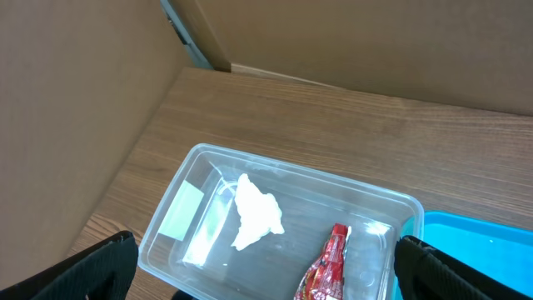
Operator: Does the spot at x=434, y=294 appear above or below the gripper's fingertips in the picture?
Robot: below
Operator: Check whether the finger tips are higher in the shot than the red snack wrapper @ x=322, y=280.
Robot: yes
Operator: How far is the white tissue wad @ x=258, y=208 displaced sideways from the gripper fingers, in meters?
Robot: left 0.012 m
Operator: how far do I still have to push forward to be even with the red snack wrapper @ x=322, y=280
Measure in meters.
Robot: about 0.168 m
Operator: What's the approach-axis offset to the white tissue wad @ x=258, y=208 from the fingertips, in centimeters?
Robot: about 24.6 cm
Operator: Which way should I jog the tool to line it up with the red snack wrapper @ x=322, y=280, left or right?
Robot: right
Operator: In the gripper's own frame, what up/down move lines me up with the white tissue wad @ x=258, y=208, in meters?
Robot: down 0.176 m
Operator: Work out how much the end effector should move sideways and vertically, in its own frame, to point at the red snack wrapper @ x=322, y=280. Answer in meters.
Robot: right 0.072 m, down 0.230 m
